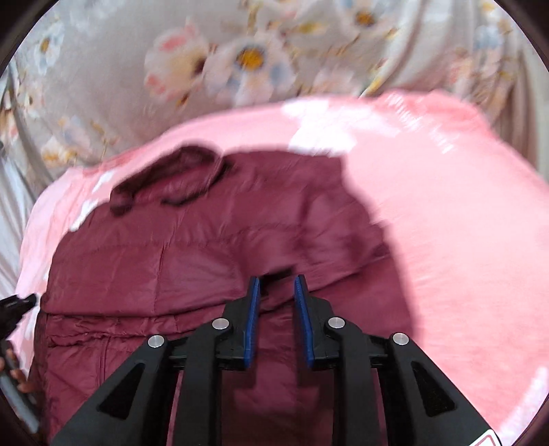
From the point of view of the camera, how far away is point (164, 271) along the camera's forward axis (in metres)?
0.171

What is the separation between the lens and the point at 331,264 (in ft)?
0.470

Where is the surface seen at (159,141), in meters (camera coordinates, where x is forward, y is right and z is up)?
(0.473, -0.311, 0.237)

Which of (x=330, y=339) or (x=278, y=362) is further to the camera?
(x=278, y=362)

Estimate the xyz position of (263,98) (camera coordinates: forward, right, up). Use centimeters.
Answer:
(47.7, -3.1, 34.2)

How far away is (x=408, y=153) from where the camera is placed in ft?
0.900

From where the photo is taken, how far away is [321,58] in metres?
0.385

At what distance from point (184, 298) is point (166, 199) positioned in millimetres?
160

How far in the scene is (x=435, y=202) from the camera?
0.649 feet

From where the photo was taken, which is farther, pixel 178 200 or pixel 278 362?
pixel 178 200

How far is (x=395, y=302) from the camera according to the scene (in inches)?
4.70

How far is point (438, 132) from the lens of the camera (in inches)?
12.61

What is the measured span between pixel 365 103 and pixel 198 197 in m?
0.474

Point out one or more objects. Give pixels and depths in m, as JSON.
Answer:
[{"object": "pink blanket", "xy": [446, 240], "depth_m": 0.162}, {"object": "maroon quilted puffer jacket", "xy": [192, 261], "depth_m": 0.173}, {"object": "grey floral bedsheet", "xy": [240, 62], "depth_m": 0.378}]

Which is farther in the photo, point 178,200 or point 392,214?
point 178,200

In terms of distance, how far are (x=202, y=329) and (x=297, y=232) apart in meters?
0.110

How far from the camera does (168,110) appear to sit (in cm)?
44.1

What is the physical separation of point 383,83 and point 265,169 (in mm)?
457
